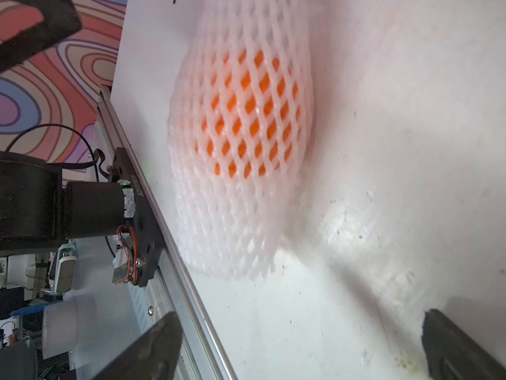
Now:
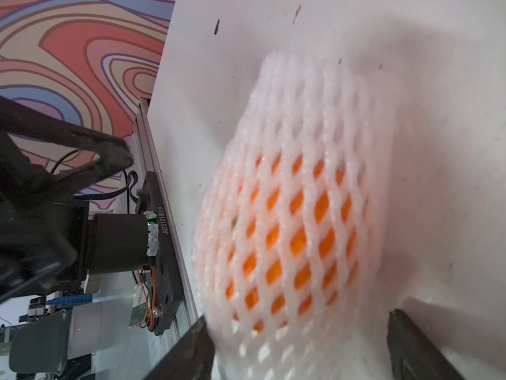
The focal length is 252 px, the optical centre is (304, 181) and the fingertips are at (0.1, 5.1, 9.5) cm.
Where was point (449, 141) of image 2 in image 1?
[349, 31]
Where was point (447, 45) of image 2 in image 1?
out of view
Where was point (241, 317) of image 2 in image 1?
[221, 163]
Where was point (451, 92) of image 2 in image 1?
out of view
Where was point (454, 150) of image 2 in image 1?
[352, 36]
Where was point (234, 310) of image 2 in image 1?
[215, 160]
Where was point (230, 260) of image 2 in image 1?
[205, 127]
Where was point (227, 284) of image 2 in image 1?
[207, 144]
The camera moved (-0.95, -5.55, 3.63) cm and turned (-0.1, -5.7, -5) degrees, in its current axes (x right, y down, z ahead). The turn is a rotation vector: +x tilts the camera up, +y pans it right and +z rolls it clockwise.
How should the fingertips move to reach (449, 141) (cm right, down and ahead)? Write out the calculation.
Match in image 1: (349, 31)
Lens distortion: small, but non-square pixels can throw off triangulation
Depth by eye ≈ 8.9 cm
Right of the camera = (x − centre x) × depth / focal length = (449 − 304) × 8.9 / 252 = 5.1 cm
Down from the camera = (y − centre y) × depth / focal length = (141 − 181) × 8.9 / 252 = -1.4 cm
From the fingertips = (right, down, depth) − fingertips = (5.1, -1.4, 8.9) − (0.1, 5.1, 9.5) = (5.0, -6.5, -0.6) cm
Between the fingers? no
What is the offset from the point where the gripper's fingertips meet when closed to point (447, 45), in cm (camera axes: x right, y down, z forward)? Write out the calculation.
Match in image 1: out of view, so can't triangulate
Depth by eye ≈ 9.2 cm
Right of the camera ≈ 5.3 cm
Down from the camera ≈ -4.7 cm
From the fingertips = (right, down, depth) − fingertips = (5.3, -4.7, 9.2) − (0.1, 5.1, 9.5) = (5.2, -9.8, -0.3) cm
Between the fingers? no
